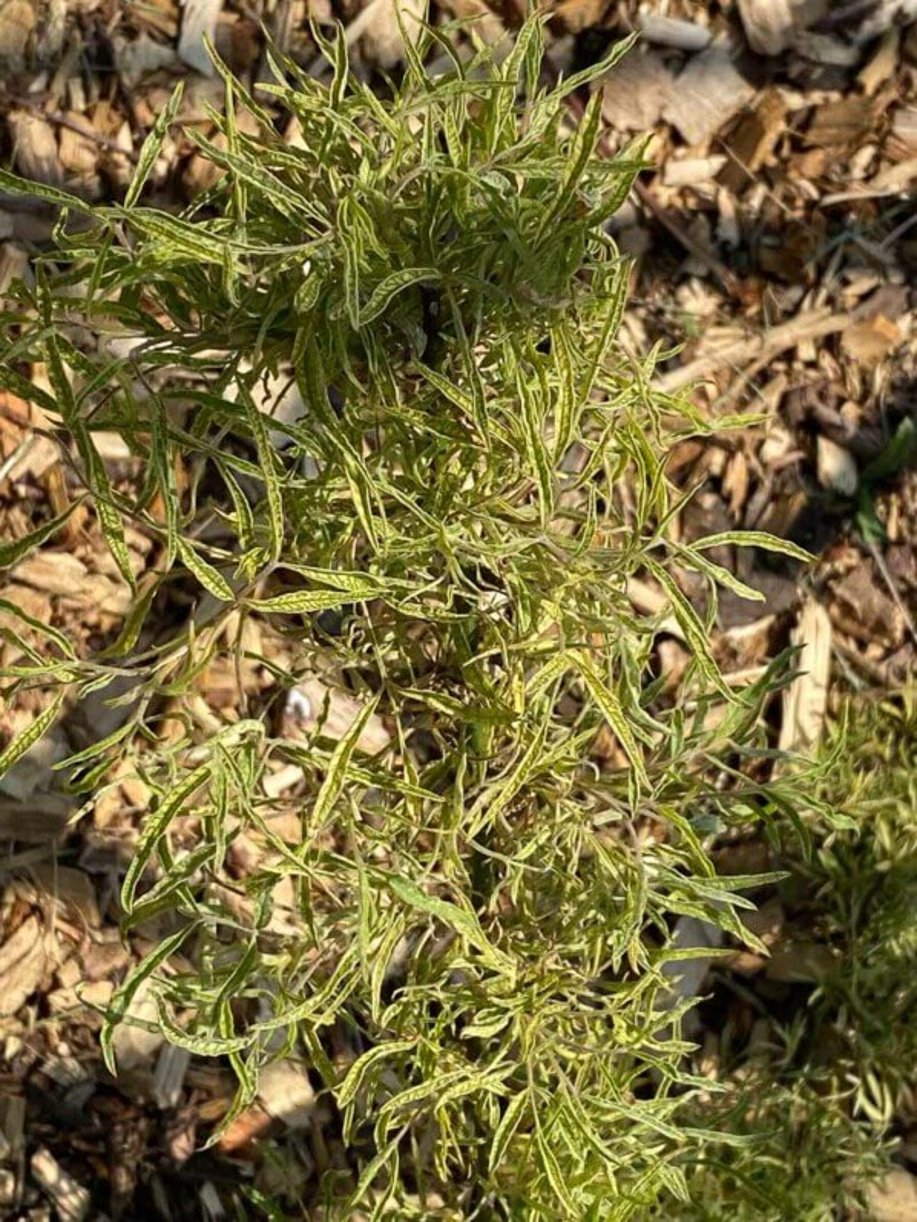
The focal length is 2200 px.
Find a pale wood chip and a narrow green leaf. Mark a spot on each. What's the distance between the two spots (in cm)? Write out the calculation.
Pale wood chip: pixel (808, 679), depth: about 104.5 cm
Narrow green leaf: pixel (158, 831), depth: about 66.5 cm
Offset across the image: about 25.9 cm
Depth offset = 104.5 - 66.5 = 38.0 cm
Straight-line distance = sqrt(offset across the image^2 + depth offset^2) = sqrt(25.9^2 + 38.0^2) = 46.0 cm
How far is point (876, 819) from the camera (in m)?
0.991
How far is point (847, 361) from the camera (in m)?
1.089
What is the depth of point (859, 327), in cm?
109.2
